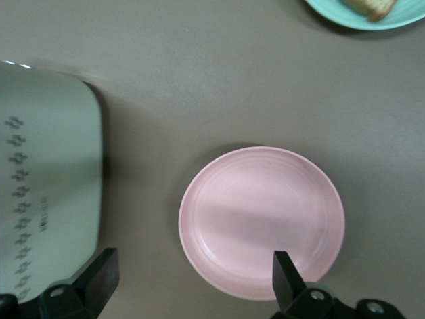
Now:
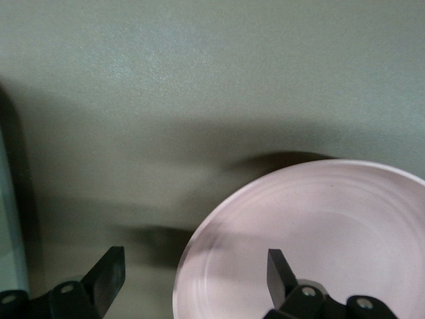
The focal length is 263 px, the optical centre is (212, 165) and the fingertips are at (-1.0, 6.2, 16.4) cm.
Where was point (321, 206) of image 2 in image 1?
[264, 174]
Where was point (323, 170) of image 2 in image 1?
[265, 153]
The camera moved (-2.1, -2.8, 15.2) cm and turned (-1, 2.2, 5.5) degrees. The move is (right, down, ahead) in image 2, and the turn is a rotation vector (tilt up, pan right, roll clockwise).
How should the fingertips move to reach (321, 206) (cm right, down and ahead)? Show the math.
Same point in image 1: (264, 174)
Lens distortion: small
Corrected for the turn = (264, 174) rotated by (1, -2.2, -5.5) degrees = (254, 165)
Shift in x = 254 - 321 = -67 px
Pixels from centre = 254 - 212 = 42 px
Depth = (focal length * move right - pixels from centre * move ahead) / shift = (263 * (-2.1) - 42 * 15.2) / (-67) = (-552.3 - 638.4) / (-67) = -1190.7 / (-67) = 17.8 cm
Right of the camera = (x - centre x) * depth / focal length = (321 - 212) * 17.8 / 263 = 7.4 cm
Down from the camera = (y - centre y) * depth / focal length = (206 - 165) * 17.8 / 263 = 2.8 cm
From the fingertips = (right, down, depth) - fingertips = (7.4, 2.8, 17.8) - (-1.0, 6.2, 16.4) = (8.4, -3.4, 1.4) cm
Would the fingertips close on that exact spot? no
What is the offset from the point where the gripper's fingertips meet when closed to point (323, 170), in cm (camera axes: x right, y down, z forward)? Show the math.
Same point in image 1: (265, 153)
Lens distortion: small
Corrected for the turn = (265, 153) rotated by (1, -2.2, -5.5) degrees = (253, 144)
Shift in x = 253 - 323 = -70 px
Pixels from centre = 253 - 212 = 41 px
Depth = (focal length * move right - pixels from centre * move ahead) / shift = (263 * (-2.1) - 41 * 15.2) / (-70) = (-552.3 - 623.2) / (-70) = -1175.5 / (-70) = 16.8 cm
Right of the camera = (x - centre x) * depth / focal length = (323 - 212) * 16.8 / 263 = 7.1 cm
Down from the camera = (y - centre y) * depth / focal length = (170 - 165) * 16.8 / 263 = 0.3 cm
From the fingertips = (right, down, depth) - fingertips = (7.1, 0.3, 16.8) - (-1.0, 6.2, 16.4) = (8.1, -5.9, 0.4) cm
Would the fingertips close on that exact spot? no
